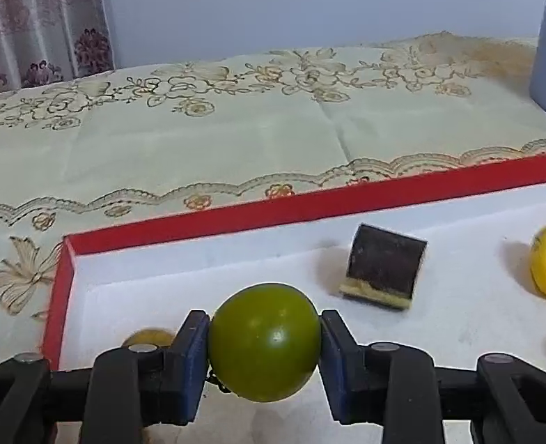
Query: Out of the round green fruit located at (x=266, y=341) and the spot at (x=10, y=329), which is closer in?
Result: The round green fruit located at (x=266, y=341) is the nearer one.
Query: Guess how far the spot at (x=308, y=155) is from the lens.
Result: I'd say 0.375 meters.
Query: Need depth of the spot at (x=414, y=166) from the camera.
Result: Roughly 0.351 meters from the viewpoint.
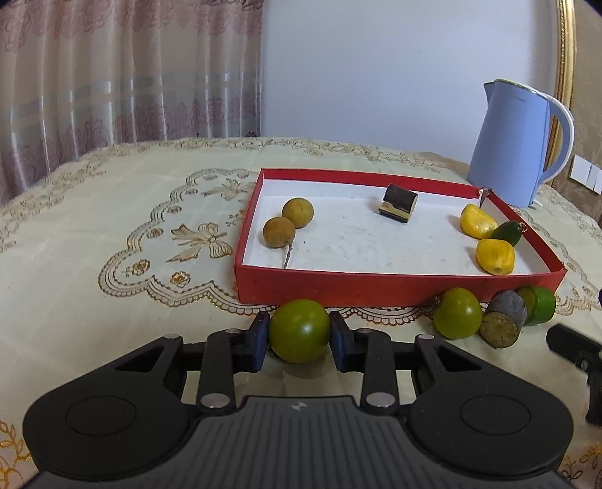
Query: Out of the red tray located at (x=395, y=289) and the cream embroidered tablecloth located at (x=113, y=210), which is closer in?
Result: The red tray is the nearer one.
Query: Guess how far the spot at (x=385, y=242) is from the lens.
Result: I'd say 0.263 meters.
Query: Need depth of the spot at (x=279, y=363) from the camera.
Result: Roughly 0.154 meters from the viewpoint.
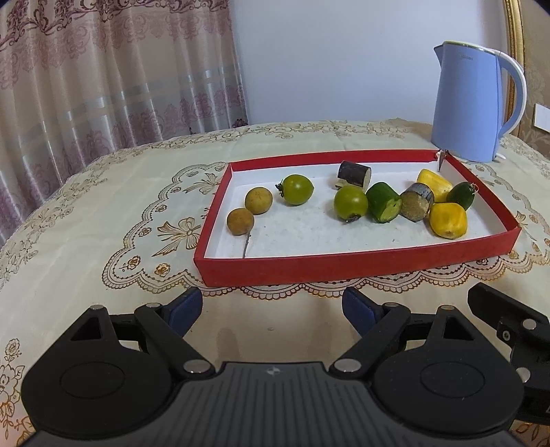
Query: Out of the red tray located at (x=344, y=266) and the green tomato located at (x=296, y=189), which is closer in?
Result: The red tray is the nearer one.
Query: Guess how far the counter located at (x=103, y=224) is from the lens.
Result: I'd say 0.317 meters.
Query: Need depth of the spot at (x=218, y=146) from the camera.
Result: Roughly 0.498 meters from the viewpoint.
